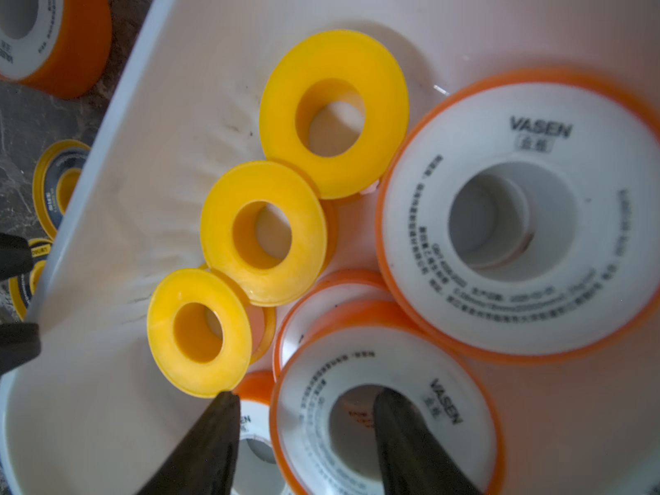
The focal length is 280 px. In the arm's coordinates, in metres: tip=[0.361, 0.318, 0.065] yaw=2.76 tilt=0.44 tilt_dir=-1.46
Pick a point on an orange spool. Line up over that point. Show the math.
Orange spool: pixel (340, 373)
Spot straight below the gripper: (308, 403)
Gap right in the image ≈ 0.010 m
Gap up in the image ≈ 0.012 m
Image right, in the arm's axes = (cos(yaw), sin(yaw)) = (cos(2.76), sin(2.76)) = (-0.928, 0.372)
Image up, in the arm's axes = (-sin(yaw), cos(yaw)) = (-0.372, -0.928)
Move = gap right × image right + gap up × image up = 0.010 × (-0.928, 0.372) + 0.012 × (-0.372, -0.928) = (-0.014, -0.007) m
Goal = tip + move = (0.361, 0.318) + (-0.014, -0.007) = (0.347, 0.311) m
Distance to move = √((-0.014)² + (-0.007)²) = 0.016 m
Lined up before moving (within 0.02 m)? 0.016 < 0.02, so yes
